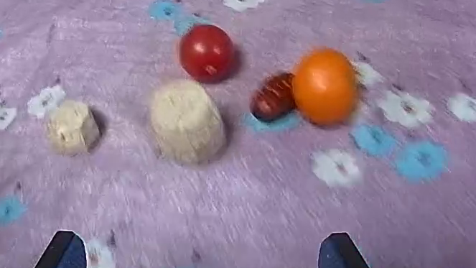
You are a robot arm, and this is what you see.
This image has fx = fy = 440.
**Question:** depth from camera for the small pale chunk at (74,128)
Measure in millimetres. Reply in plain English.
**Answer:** From the viewpoint of this photo, the small pale chunk at (74,128) is 211 millimeters away.

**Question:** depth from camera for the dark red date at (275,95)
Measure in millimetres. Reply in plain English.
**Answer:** From the viewpoint of this photo, the dark red date at (275,95) is 205 millimeters away.

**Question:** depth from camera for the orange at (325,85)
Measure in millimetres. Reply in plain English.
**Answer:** From the viewpoint of this photo, the orange at (325,85) is 187 millimeters away.

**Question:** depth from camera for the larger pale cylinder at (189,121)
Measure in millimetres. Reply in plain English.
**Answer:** From the viewpoint of this photo, the larger pale cylinder at (189,121) is 186 millimeters away.

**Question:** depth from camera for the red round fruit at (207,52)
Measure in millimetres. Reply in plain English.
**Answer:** From the viewpoint of this photo, the red round fruit at (207,52) is 220 millimeters away.

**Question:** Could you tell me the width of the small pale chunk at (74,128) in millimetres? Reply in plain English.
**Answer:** The true width of the small pale chunk at (74,128) is 27 millimeters.

